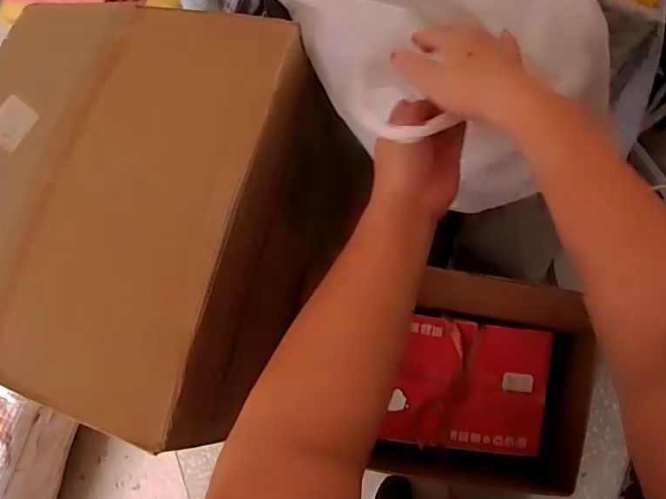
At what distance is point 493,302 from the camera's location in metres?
1.008

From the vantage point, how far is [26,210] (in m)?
0.509

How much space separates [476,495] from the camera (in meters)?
1.147

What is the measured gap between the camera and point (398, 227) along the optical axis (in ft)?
1.145

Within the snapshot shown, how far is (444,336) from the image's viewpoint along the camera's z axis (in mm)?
1011

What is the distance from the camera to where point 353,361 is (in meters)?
0.305

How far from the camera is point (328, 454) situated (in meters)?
0.273

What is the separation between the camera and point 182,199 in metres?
0.498

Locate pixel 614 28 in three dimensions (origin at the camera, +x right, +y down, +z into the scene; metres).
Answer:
(0.432, -0.340, 0.690)

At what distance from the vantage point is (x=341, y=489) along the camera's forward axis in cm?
27.1
